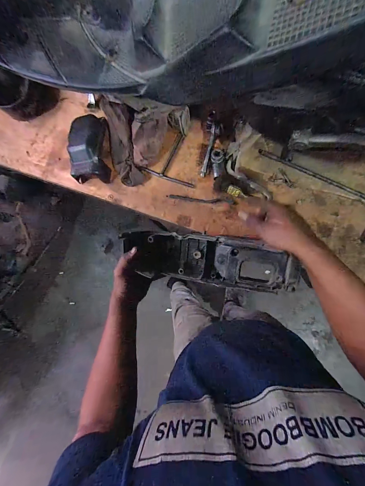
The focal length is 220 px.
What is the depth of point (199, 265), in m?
0.42
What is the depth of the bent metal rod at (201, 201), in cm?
57.3
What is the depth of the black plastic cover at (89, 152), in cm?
60.0
